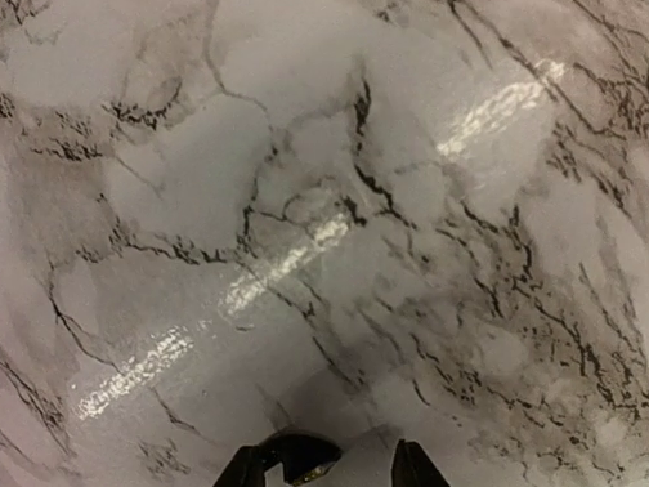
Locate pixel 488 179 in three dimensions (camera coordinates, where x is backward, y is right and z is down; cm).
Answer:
(-8.5, 3.3, -1.3)

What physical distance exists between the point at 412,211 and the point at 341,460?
6.4cm

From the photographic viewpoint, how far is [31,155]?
0.100 m

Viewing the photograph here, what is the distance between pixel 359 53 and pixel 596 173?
0.183 ft

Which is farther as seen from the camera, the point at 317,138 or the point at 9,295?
the point at 9,295

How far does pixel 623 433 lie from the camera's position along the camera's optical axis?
0.297 ft

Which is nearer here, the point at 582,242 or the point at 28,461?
the point at 582,242

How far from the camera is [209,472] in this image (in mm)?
110

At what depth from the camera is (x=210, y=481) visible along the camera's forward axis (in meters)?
0.111

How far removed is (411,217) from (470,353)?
3.3 centimetres

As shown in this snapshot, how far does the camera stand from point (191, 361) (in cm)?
10.3

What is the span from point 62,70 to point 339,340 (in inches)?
3.79

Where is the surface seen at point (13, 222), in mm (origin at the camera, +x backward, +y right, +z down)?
(-105, -88, -6)

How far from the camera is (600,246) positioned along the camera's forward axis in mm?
84

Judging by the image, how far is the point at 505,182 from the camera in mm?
85

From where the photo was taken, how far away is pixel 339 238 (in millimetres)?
92

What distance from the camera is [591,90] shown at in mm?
78

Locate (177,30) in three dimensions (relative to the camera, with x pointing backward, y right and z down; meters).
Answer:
(-0.088, -0.033, -0.048)

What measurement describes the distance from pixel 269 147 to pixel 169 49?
0.033 m

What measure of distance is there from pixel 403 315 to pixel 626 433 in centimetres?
7.1

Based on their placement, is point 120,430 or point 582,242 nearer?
point 582,242
